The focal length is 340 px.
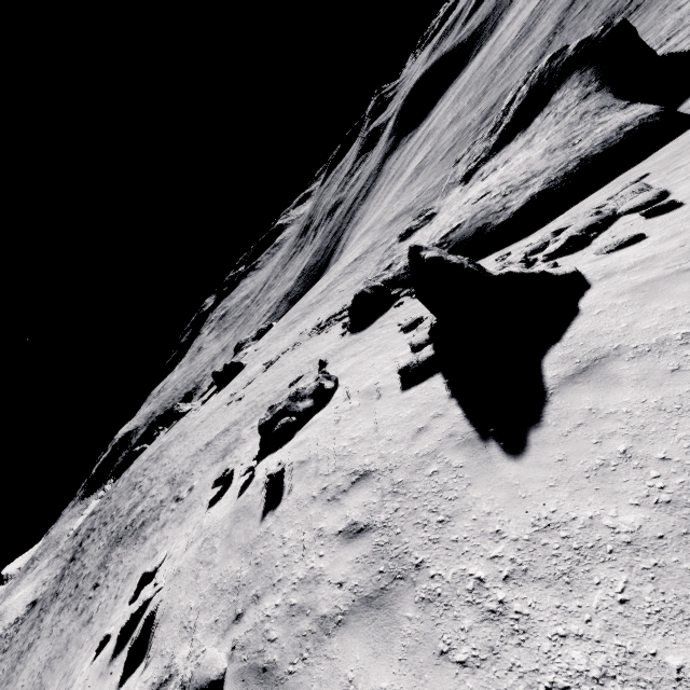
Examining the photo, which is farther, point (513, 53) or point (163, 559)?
point (513, 53)

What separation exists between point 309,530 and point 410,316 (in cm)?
1133

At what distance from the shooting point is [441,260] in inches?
323

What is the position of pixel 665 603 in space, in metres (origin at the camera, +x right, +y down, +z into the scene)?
(2.56, 2.06, 2.76)

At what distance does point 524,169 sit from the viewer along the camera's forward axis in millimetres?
20406

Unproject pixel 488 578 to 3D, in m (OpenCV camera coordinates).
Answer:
(1.53, 2.48, 3.66)

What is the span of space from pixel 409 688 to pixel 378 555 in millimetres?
1471

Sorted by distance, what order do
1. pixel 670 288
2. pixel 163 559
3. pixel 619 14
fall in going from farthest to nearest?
pixel 619 14, pixel 163 559, pixel 670 288

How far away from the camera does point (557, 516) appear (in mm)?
3760

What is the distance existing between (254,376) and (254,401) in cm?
1144

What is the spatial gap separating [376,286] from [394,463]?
17.8m

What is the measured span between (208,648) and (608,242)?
465 inches

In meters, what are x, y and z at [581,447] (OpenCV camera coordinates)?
(2.92, 1.27, 4.25)

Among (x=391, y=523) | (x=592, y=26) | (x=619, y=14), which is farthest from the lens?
(x=592, y=26)

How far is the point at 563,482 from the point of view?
403 cm

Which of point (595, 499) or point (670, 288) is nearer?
point (595, 499)

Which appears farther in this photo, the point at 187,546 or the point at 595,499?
the point at 187,546

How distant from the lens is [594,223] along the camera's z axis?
34.2 ft

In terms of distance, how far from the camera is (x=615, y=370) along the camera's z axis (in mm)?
4883

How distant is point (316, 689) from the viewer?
3744 millimetres

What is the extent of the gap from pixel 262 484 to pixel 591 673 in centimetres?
694

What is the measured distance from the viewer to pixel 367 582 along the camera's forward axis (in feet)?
14.6

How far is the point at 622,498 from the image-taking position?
3539 mm
